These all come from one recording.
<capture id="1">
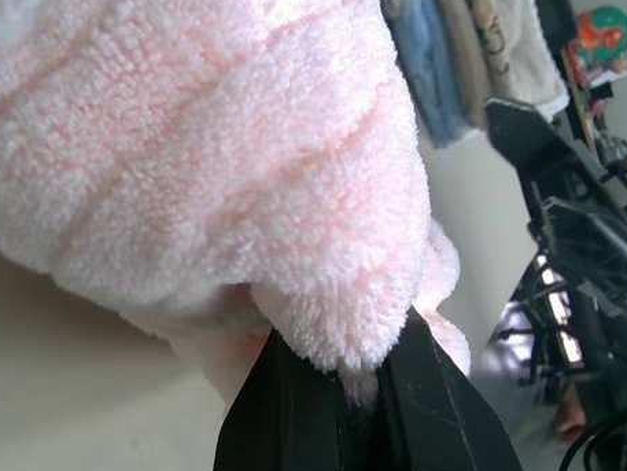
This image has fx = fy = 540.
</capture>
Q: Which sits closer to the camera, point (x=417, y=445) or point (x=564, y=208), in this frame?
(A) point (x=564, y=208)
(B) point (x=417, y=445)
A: (B) point (x=417, y=445)
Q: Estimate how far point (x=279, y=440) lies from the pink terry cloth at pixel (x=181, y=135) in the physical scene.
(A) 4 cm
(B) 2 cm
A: (A) 4 cm
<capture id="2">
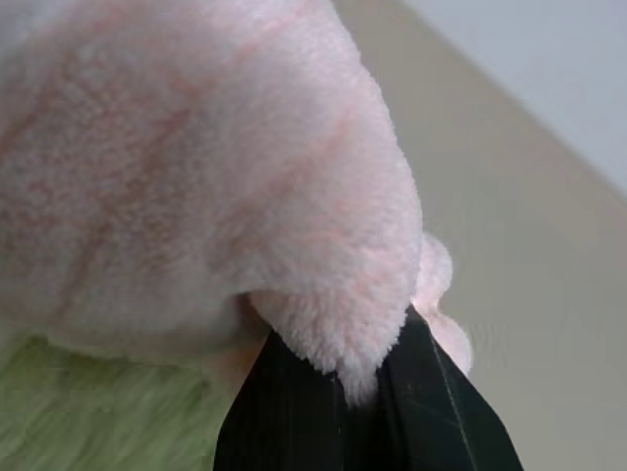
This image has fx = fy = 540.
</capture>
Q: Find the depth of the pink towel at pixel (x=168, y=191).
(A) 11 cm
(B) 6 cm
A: (B) 6 cm
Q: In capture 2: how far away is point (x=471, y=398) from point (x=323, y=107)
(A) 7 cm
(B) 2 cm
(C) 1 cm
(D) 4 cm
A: (D) 4 cm
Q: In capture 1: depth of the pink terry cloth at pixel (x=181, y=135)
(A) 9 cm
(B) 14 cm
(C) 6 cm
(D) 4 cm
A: (C) 6 cm
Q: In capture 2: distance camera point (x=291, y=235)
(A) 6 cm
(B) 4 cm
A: (A) 6 cm
